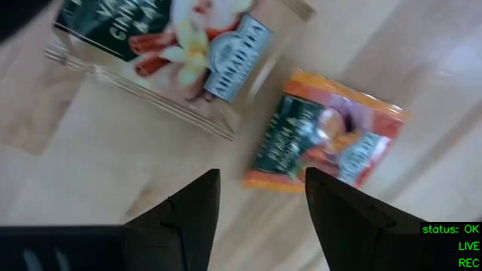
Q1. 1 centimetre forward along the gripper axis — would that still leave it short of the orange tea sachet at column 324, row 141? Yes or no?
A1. Yes.

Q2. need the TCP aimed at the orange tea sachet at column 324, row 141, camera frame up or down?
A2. up

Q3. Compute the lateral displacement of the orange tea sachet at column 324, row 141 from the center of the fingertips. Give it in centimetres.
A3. right 3.2

